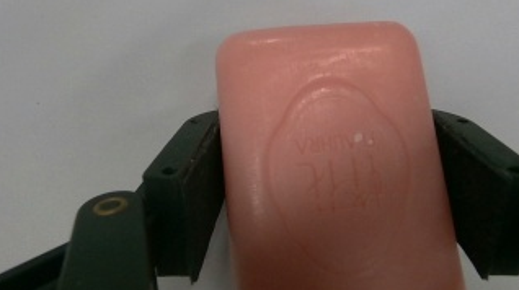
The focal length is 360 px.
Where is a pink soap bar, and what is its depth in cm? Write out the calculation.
Pixel: (345, 246)
Endpoints: (225, 180), (440, 163)
Size in pixels = √((440 − 225)² + (180 − 163)²) = 216 px
True size ≈ 4.9 cm
Depth = focal length × true size ÷ size in pixels = 360 × 4.9 ÷ 216 = 8.2 cm
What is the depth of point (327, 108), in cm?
8.0
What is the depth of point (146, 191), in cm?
6.8
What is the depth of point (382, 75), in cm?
8.2
